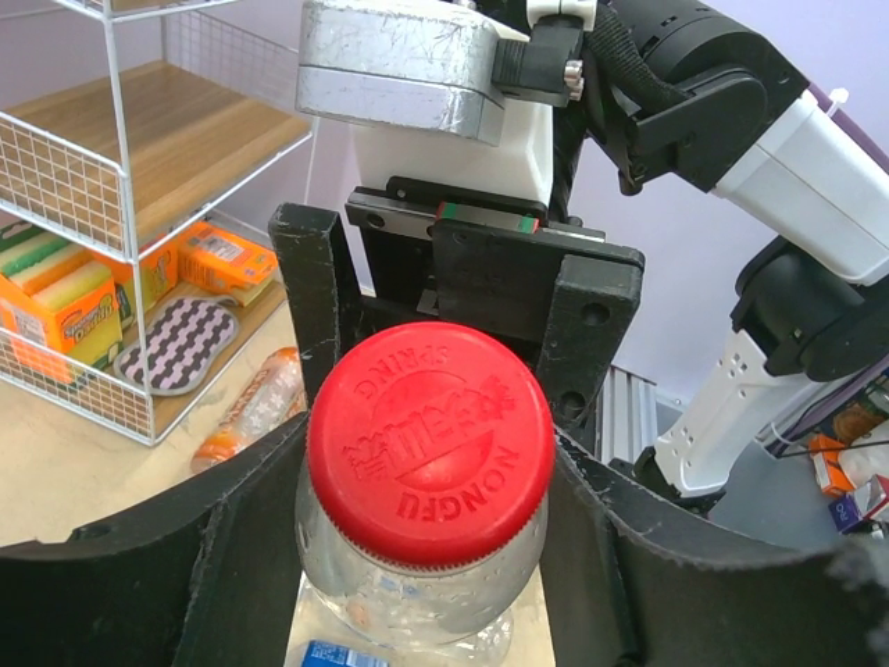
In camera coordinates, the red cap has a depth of 7.2cm.
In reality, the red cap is 3.3cm wide.
